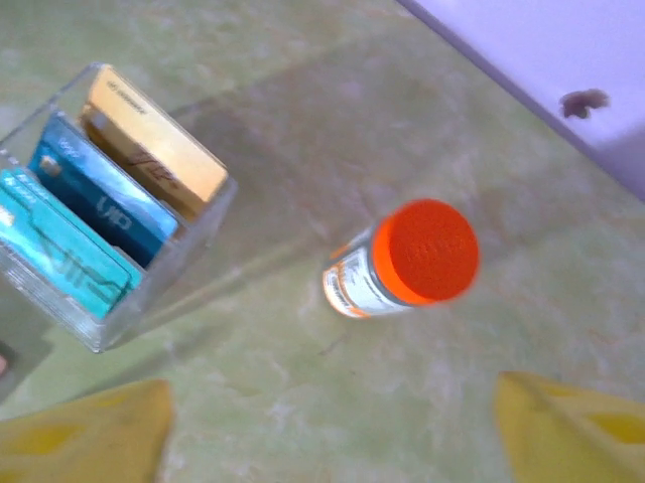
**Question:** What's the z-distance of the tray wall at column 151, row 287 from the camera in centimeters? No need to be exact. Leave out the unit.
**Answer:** 22

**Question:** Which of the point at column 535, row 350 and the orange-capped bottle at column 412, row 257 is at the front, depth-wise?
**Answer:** orange-capped bottle at column 412, row 257

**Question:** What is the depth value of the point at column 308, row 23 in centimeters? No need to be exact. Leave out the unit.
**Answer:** 34

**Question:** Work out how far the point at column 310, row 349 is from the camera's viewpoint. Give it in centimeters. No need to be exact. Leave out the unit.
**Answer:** 27

